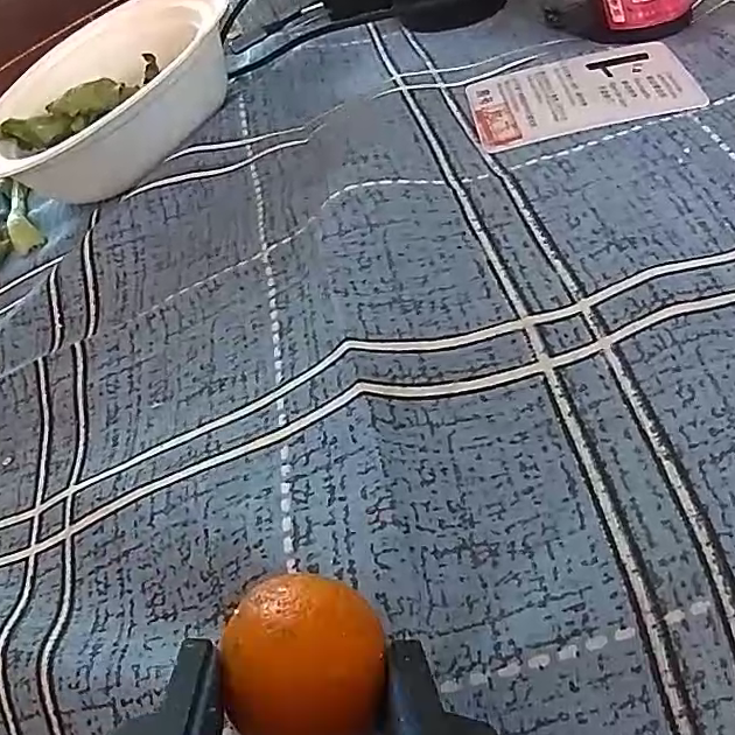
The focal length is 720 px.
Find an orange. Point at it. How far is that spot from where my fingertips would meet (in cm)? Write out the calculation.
Where the fingertips would meet: at (307, 672), depth ≈ 12.9 cm
Orange: at (305, 643), depth ≈ 10.8 cm
Ahead = object depth - fingertip depth = 10.8 - 12.9 = -2.1 cm
Right of the fingertips ≈ -0.1 cm
Down from the fingertips ≈ -1.1 cm
Distance = sqrt(ahead^2 + right^2 + down^2) = sqrt((-2.1)^2 + (-0.1)^2 + (-1.1)^2) = 2.4 cm
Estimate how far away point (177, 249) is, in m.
0.255
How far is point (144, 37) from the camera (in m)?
0.317
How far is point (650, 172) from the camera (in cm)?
18.0
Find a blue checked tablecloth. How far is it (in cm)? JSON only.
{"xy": [719, 445], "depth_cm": 13.0}
